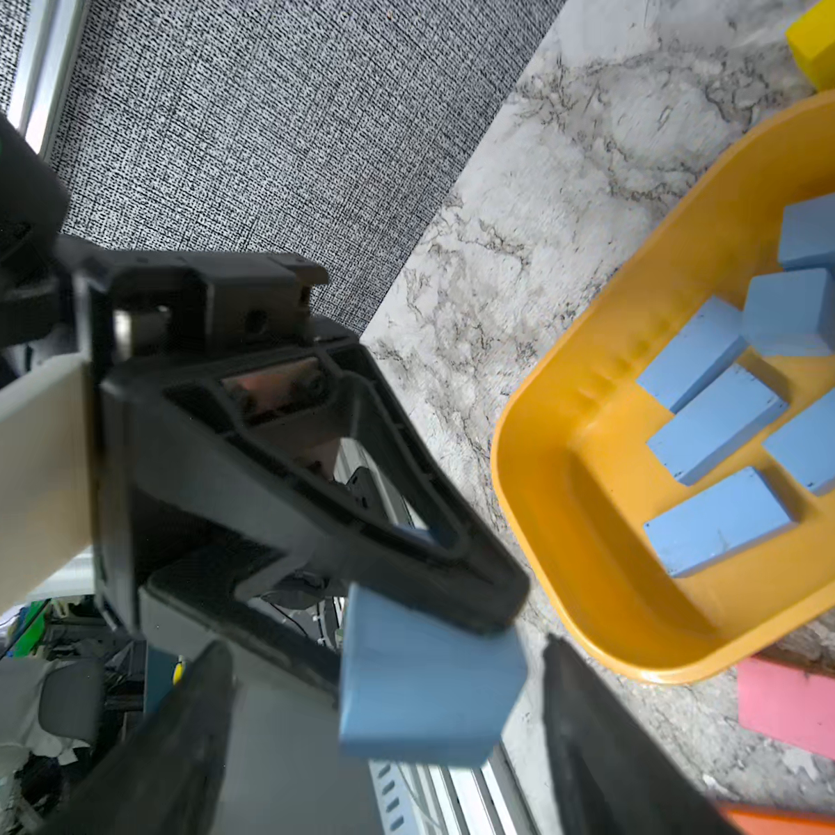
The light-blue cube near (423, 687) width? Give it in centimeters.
~3.3 cm

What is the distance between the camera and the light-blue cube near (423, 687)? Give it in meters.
~0.087 m

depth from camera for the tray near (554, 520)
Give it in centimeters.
~29.0 cm

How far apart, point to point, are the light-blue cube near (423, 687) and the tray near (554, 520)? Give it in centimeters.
~22.7 cm

